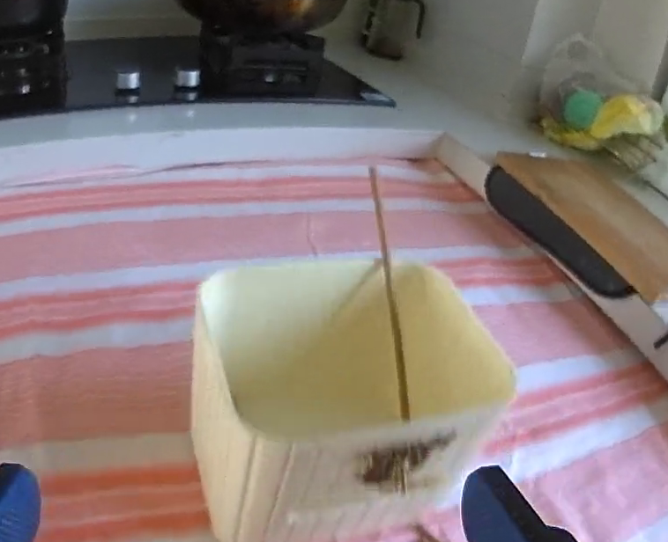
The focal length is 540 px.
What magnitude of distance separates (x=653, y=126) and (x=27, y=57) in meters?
1.024

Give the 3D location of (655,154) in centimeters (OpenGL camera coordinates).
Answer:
(61.2, 22.8, -88.4)

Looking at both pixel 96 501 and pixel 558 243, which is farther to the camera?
pixel 558 243

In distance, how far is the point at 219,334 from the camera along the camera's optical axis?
1.053ft

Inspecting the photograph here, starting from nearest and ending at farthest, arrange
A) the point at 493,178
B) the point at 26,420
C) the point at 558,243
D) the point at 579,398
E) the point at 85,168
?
the point at 26,420
the point at 579,398
the point at 85,168
the point at 558,243
the point at 493,178

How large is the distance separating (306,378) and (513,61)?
82.2 cm

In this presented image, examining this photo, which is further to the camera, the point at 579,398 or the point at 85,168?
the point at 85,168

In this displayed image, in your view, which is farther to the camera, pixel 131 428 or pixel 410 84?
pixel 410 84

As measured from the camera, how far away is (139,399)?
362mm

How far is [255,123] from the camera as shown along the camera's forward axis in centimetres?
68.7

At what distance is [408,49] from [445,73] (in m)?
0.144

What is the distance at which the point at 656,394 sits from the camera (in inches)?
19.64

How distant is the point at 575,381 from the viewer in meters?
0.486

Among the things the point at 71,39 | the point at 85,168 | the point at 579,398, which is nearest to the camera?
the point at 579,398

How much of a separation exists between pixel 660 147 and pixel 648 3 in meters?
0.276

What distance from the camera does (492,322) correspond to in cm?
52.7

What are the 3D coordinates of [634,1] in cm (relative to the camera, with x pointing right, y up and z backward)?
(59.4, 52.0, -83.6)

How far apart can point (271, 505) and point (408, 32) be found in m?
1.143

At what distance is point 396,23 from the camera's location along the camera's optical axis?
115.4 centimetres

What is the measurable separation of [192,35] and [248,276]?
38.02 inches

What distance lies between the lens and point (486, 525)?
0.098m

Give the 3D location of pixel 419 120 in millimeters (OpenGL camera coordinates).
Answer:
(138, 238, -832)

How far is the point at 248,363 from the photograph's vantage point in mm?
345
